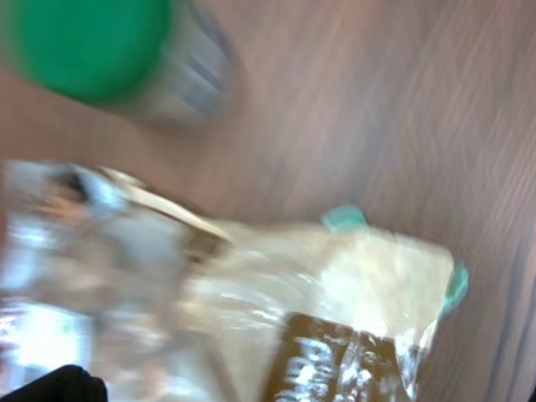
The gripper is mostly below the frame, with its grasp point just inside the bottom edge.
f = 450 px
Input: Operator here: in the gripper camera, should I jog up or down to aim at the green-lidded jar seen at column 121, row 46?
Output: Looks like up.
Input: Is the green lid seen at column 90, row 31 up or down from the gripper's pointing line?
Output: In the tool frame, pointing straight at the green lid seen at column 90, row 31 requires the gripper to move up.
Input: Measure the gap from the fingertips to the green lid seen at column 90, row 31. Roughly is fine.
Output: 6 inches away.
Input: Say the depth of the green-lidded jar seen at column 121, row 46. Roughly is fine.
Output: The camera is 6 inches from the green-lidded jar seen at column 121, row 46.
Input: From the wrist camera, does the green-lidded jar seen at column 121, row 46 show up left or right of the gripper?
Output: Pretty sure it's left.
